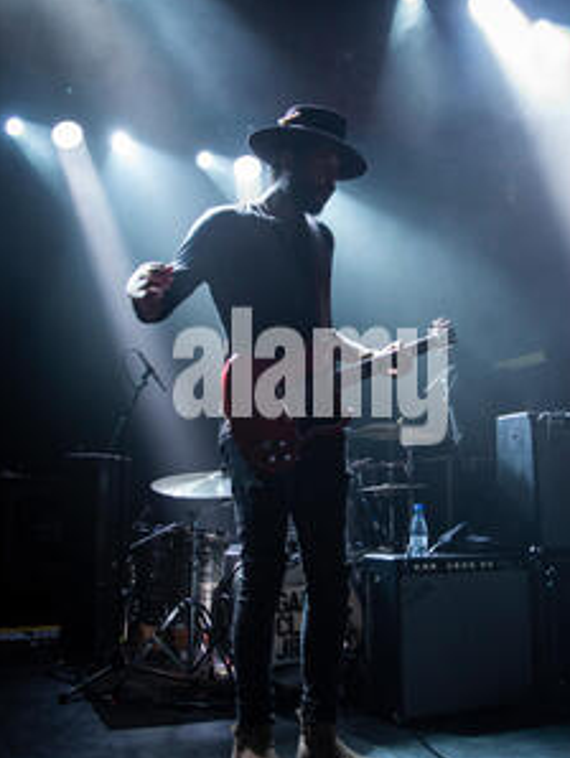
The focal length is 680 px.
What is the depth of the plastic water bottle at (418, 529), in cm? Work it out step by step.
Edges: (418, 502), (417, 557)
True span ≈ 29.3 cm
Apparent span = √((418 - 417)² + (557 - 502)²) = 55 px
Depth = focal length · true span / apparent span = 680 · 29.3 / 55 = 362.3 cm
